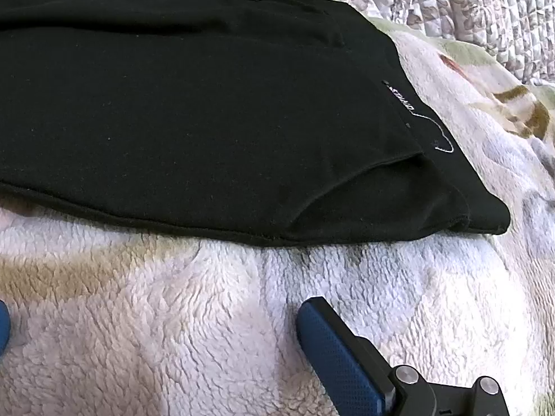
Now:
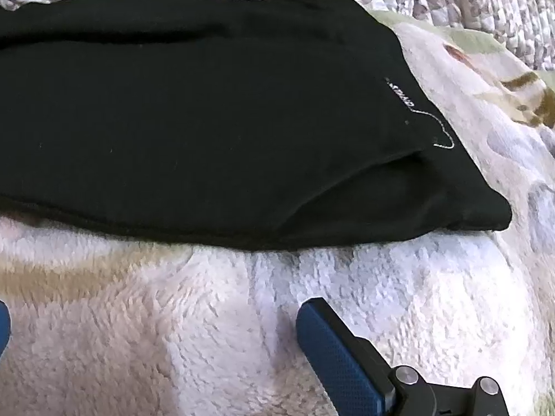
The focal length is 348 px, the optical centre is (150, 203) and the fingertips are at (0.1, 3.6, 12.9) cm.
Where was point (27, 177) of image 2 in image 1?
[19, 161]
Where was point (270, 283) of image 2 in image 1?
[281, 283]
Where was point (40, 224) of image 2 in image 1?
[32, 213]
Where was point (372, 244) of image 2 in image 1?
[380, 243]
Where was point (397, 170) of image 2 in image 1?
[398, 173]
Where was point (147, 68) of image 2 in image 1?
[145, 58]
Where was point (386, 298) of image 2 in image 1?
[396, 298]
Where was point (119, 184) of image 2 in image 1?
[120, 172]
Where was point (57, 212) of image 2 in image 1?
[52, 199]
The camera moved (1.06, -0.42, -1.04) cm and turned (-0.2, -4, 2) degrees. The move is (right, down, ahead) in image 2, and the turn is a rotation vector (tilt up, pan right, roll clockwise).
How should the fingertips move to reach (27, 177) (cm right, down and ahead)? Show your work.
Same point in image 1: (19, 161)
Lens distortion: small
Corrected for the turn = (19, 161) rotated by (0.2, 4, -2) degrees = (45, 165)
Disparity in x = 45 - 27 = 18 px
Pixels from centre = 45 - 150 = -105 px
Depth = (focal length × move right - pixels from centre × move ahead) / disparity = (348 × 1.06 - (-105) × (-1.04)) / 18 = (368.88 - 109.2) / 18 = 259.68 / 18 = 14.4 cm
Right of the camera ≈ -5.4 cm
Down from the camera ≈ -1.2 cm
From the fingertips = (right, down, depth) - fingertips = (-5.4, -1.2, 14.4) - (0.1, 3.6, 12.9) = (-5.5, -4.8, 1.5) cm
Between the fingers? no
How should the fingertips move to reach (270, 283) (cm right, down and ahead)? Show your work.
Same point in image 1: (281, 283)
Lens distortion: small
Corrected for the turn = (281, 283) rotated by (0.2, 4, -2) degrees = (312, 279)
Disparity in x = 312 - 270 = 42 px
Pixels from centre = 312 - 150 = 162 px
Depth = (focal length × move right - pixels from centre × move ahead) / disparity = (348 × 1.06 - 162 × (-1.04)) / 42 = (368.88 - (-168.48)) / 42 = 537.36 / 42 = 12.8 cm
Right of the camera ≈ 4.7 cm
Down from the camera ≈ 3.1 cm
From the fingertips = (right, down, depth) - fingertips = (4.7, 3.1, 12.8) - (0.1, 3.6, 12.9) = (4.6, -0.5, -0.1) cm
Between the fingers? maybe
